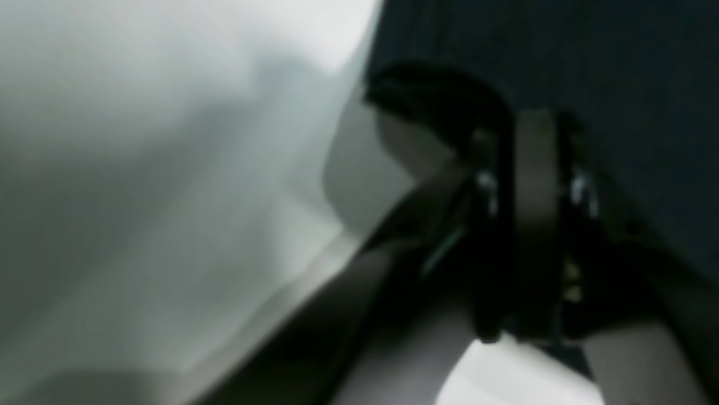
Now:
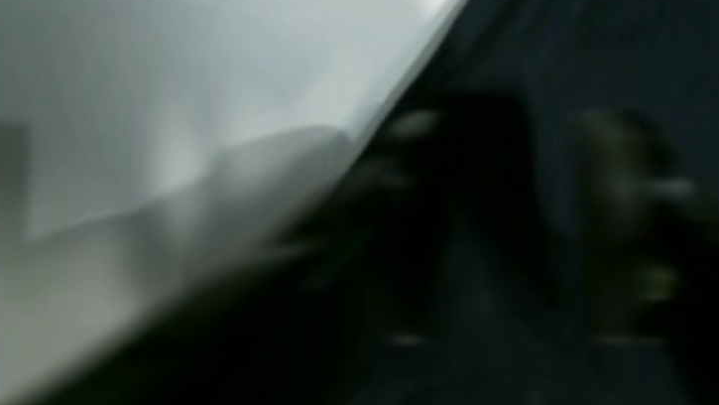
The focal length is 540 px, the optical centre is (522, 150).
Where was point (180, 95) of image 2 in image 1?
out of view
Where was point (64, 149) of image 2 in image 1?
out of view
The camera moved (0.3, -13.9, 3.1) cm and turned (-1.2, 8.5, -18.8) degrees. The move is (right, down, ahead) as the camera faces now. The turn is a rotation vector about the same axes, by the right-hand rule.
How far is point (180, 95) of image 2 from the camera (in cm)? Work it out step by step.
In image 1: out of view, so can't triangulate
Depth by eye ≈ 15.0 cm
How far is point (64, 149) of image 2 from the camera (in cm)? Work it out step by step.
In image 1: out of view, so can't triangulate
Depth by eye ≈ 14.1 cm
